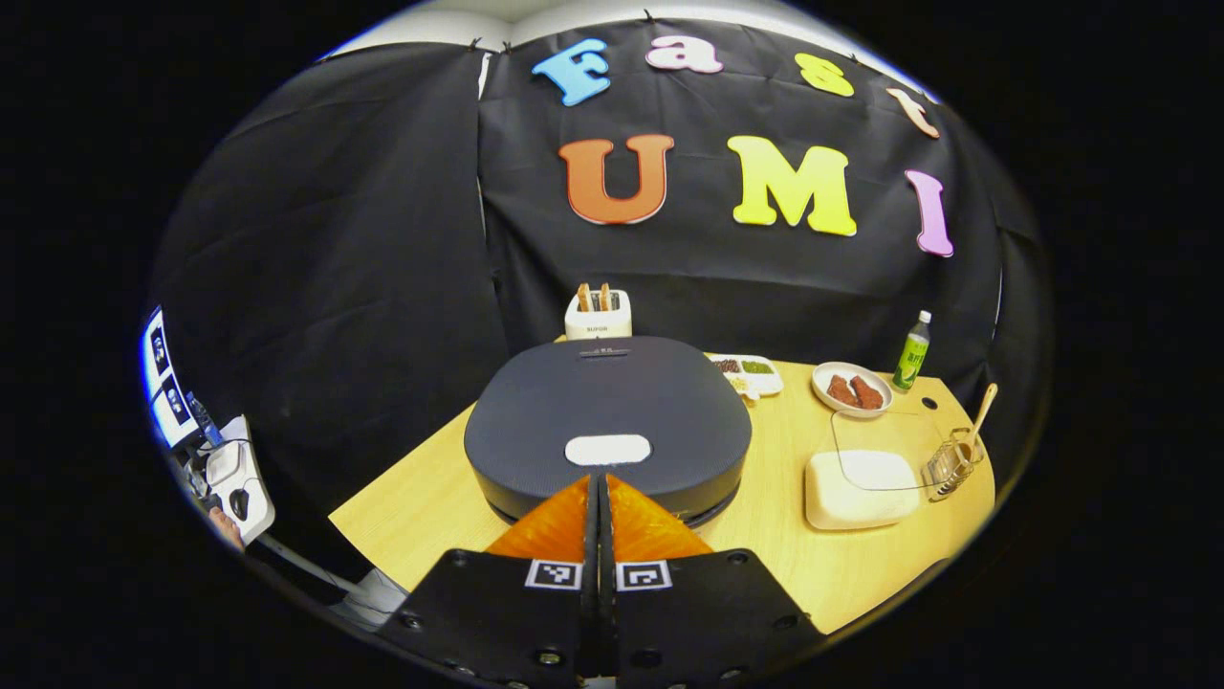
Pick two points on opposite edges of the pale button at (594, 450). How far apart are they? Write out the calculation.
Physical size: about 5.2 cm
Opposite edges: (564, 452), (650, 449)
Size in the image = sqrt((650 - 564)^2 + (452 - 449)^2) = 86 px
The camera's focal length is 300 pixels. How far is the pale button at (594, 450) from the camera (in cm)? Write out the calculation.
Distance from the camera = focal length * physical size / size in the image = 300 * 5.2 / 86 = 18.1 cm
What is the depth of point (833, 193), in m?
0.505
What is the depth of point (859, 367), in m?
0.526
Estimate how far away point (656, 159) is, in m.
0.618
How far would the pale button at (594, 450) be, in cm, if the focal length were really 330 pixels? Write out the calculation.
Distance from the camera = focal length * physical size / size in the image = 330 * 5.2 / 86 = 20.0 cm
